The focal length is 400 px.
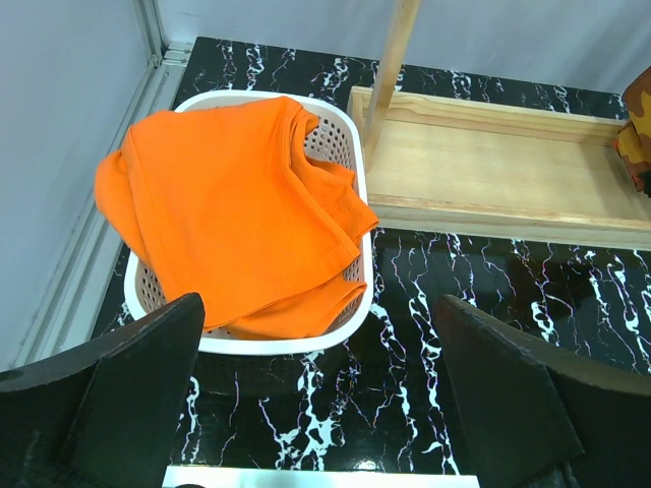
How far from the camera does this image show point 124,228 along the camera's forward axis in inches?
15.07

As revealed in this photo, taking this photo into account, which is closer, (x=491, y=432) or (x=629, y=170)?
(x=491, y=432)

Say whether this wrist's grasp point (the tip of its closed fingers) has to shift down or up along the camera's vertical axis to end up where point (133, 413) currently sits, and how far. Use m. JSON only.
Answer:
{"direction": "down", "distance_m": 0.019}

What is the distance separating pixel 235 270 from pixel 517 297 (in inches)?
14.64

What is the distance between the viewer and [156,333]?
0.340 feet

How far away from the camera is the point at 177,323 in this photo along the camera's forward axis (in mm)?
118

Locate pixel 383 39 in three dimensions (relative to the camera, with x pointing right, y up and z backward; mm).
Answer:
(107, 391, -737)

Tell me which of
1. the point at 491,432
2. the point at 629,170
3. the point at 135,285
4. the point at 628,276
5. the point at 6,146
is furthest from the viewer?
the point at 629,170

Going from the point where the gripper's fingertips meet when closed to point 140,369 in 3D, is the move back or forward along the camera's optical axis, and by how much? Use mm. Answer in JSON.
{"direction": "back", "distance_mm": 54}

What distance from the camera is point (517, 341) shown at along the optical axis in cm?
9.4

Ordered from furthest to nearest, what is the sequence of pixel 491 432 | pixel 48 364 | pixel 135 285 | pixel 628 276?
pixel 628 276
pixel 135 285
pixel 491 432
pixel 48 364

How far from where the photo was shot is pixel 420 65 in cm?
78.1

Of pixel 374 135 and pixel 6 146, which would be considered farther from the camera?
pixel 374 135

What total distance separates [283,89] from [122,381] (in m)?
0.674

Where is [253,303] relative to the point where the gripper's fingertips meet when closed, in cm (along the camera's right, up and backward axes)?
(-6.5, -3.2, -21.3)

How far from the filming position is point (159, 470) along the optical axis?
0.349 feet

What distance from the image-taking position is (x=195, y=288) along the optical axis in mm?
350

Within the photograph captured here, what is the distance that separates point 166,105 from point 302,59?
10.51 inches

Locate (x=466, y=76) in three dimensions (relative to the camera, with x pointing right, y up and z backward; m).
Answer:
(0.277, 0.340, -0.783)

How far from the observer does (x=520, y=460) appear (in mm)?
86

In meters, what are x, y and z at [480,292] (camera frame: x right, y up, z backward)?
(0.202, -0.059, -0.519)

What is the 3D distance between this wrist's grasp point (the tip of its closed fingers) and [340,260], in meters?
0.279

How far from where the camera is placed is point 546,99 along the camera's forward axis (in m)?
0.777

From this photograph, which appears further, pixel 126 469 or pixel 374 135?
pixel 374 135

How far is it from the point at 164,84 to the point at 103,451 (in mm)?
723

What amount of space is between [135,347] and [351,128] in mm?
477

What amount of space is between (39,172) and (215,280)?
0.906ft
